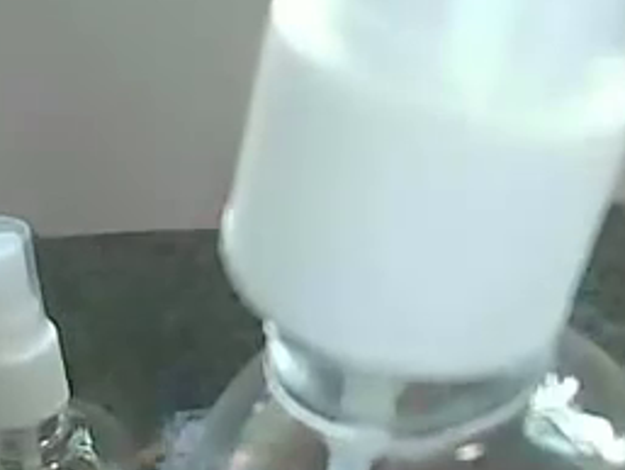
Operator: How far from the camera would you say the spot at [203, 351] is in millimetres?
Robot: 396 millimetres
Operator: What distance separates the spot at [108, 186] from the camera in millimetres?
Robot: 440 millimetres
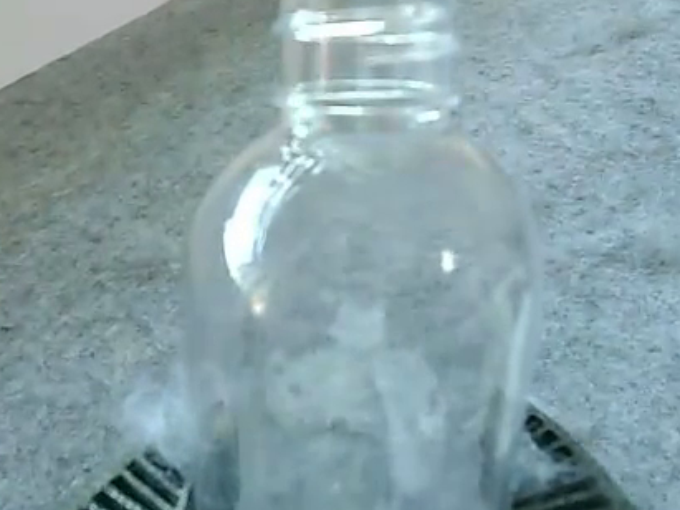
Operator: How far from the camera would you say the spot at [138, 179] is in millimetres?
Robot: 375 millimetres
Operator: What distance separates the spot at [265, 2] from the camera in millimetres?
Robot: 535 millimetres
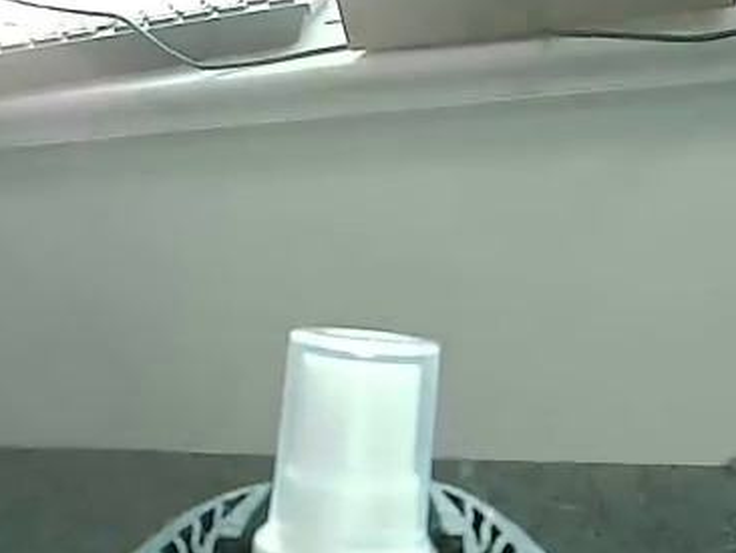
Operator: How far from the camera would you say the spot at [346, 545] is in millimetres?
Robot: 111 millimetres
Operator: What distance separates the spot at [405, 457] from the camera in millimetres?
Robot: 116 millimetres
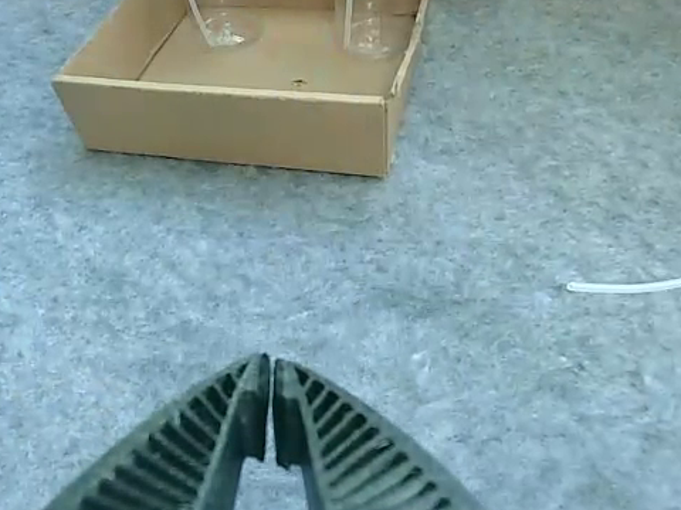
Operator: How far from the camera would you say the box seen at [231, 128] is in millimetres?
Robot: 274 millimetres
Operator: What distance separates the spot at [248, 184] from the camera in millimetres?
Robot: 287 millimetres
